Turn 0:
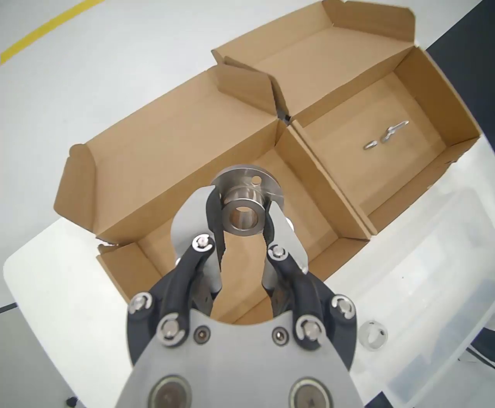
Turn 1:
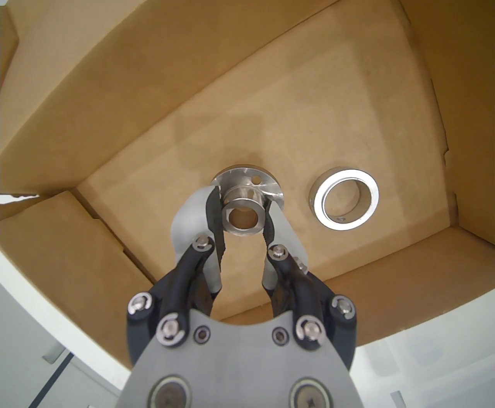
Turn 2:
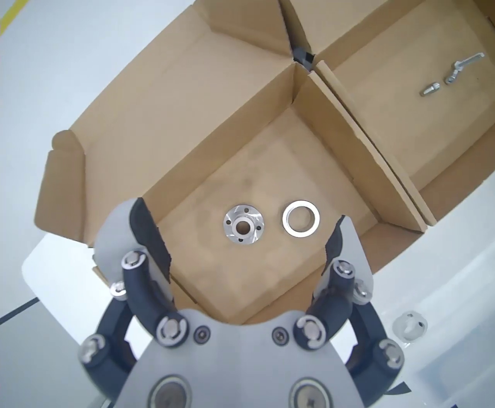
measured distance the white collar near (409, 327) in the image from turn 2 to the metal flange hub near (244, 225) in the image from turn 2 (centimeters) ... 30.8
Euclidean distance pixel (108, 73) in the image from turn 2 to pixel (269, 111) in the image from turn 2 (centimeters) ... 32.0
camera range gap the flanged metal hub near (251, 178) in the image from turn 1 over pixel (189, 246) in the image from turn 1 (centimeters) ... 3.9
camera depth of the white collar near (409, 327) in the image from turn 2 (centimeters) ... 26.7
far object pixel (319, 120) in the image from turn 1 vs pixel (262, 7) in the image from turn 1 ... pixel (319, 120) in the image from turn 1
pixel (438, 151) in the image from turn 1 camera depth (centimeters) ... 13.3
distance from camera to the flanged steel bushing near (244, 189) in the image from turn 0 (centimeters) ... 11.8
